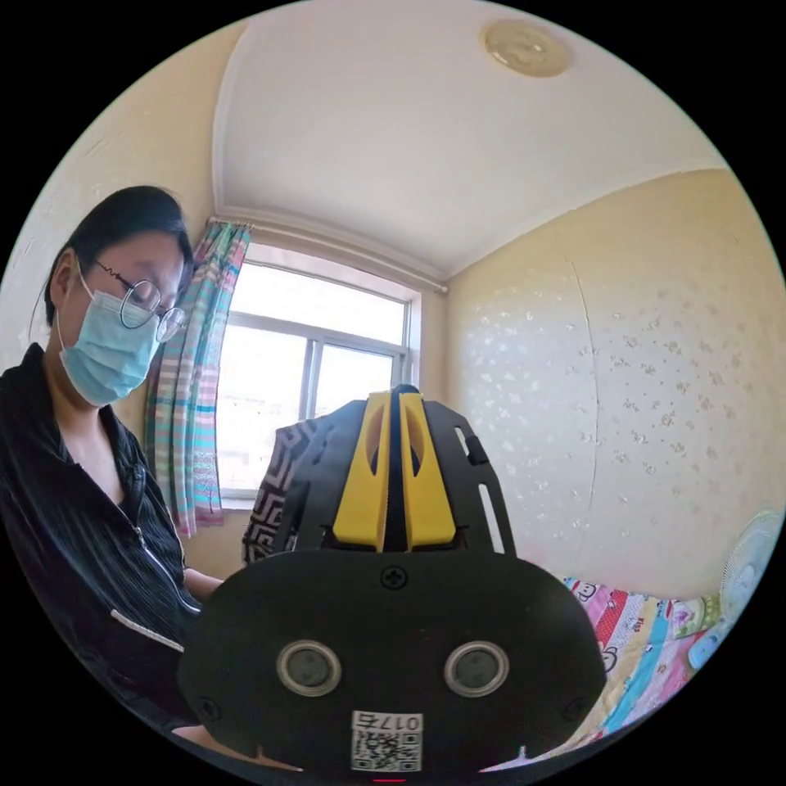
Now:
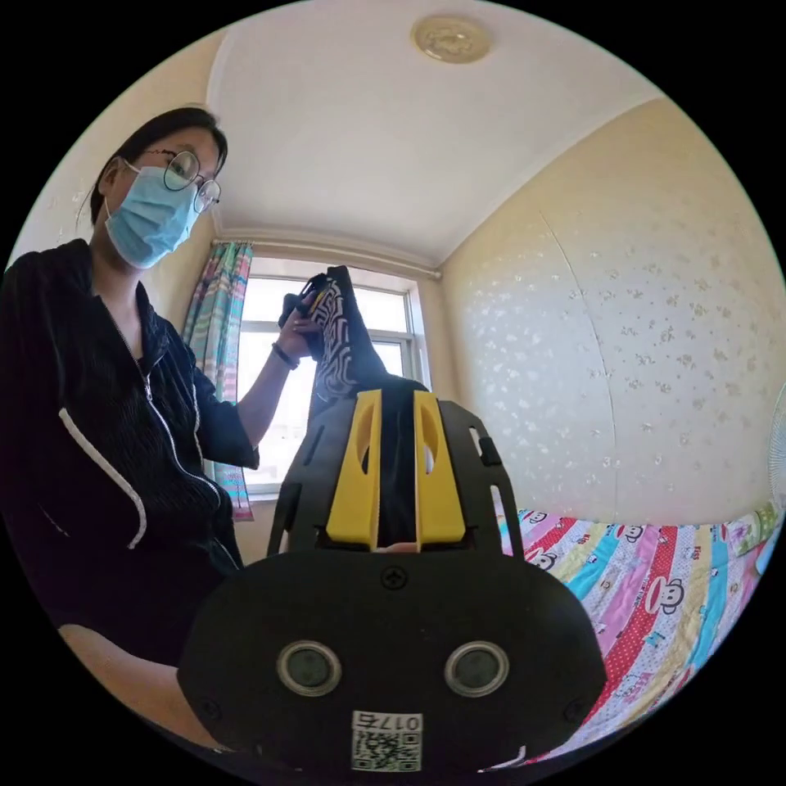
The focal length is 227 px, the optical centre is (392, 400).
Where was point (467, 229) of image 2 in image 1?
[485, 249]
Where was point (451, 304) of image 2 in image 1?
[452, 324]
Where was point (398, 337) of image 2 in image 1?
[392, 350]
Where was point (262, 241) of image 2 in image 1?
[262, 226]
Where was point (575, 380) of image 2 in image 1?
[565, 438]
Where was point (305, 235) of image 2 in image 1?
[310, 224]
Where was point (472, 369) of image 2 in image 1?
[463, 397]
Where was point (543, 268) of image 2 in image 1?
[558, 314]
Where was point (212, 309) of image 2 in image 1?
[195, 301]
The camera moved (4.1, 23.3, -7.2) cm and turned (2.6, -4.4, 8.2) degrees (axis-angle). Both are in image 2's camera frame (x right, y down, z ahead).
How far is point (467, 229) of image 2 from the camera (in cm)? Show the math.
Same point in image 1: (485, 249)
Lens distortion: too large to triangulate
Estimated depth ≈ 169.9 cm
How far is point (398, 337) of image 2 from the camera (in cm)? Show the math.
Same point in image 1: (392, 350)
Lens distortion: small
With the camera's turn undone = (392, 350) rotated by (-2.6, 4.4, -8.2) degrees = (403, 360)
Parallax in y = 360 - 337 = 23 px
Pixels from centre = 360 - 400 = -40 px
Depth = (focal length * move down - pixels from centre * move ahead) / parallax = (227 * 23.3 - (-40) * (-7.2)) / 23 = (5289.1 - 288) / 23 = 5001.1 / 23 = 217.4 cm
